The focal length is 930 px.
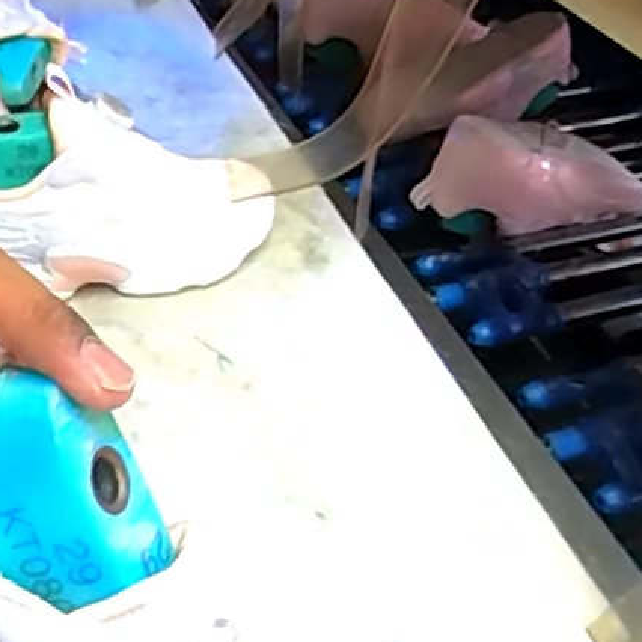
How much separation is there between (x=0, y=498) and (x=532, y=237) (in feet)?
1.78

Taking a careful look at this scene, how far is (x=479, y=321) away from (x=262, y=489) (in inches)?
9.44

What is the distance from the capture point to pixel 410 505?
43.2cm

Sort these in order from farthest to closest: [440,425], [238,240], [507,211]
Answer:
[507,211] → [238,240] → [440,425]

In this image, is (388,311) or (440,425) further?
(388,311)

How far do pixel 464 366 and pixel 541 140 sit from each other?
9.11 inches

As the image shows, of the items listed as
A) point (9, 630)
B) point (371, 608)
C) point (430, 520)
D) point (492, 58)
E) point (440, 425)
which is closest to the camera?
point (9, 630)

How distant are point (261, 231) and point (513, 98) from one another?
1.118 feet

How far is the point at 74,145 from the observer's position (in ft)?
1.61

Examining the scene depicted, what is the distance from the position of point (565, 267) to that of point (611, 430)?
162mm

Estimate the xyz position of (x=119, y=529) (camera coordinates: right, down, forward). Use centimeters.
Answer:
(-4.8, 4.9, 21.7)

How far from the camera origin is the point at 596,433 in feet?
1.75

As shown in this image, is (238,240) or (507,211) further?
(507,211)

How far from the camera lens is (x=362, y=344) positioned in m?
0.51

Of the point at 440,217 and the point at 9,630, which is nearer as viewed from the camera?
the point at 9,630

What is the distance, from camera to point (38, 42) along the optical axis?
65.8 cm

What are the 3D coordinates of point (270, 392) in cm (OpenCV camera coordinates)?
(-2.6, 3.7, 47.8)

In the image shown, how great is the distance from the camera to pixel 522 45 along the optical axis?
2.564ft

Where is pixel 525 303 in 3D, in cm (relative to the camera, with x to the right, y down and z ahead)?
(13.6, -1.1, 62.8)

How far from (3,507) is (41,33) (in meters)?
0.54

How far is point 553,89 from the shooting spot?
83.2 centimetres

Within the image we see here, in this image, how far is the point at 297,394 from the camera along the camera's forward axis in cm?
47.8

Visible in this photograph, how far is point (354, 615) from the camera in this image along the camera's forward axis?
0.38 meters
